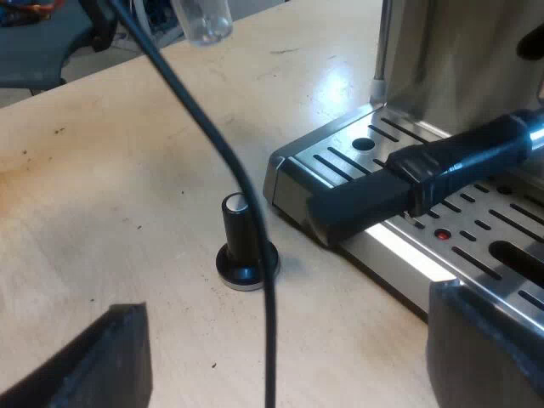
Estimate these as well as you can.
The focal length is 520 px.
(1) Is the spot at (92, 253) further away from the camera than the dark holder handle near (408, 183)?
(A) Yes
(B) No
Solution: A
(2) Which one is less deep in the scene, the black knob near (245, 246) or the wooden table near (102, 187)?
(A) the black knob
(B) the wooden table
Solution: A
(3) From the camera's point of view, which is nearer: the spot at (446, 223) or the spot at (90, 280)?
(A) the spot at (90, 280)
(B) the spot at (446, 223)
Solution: B
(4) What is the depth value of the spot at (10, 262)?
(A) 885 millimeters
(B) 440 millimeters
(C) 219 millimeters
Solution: B
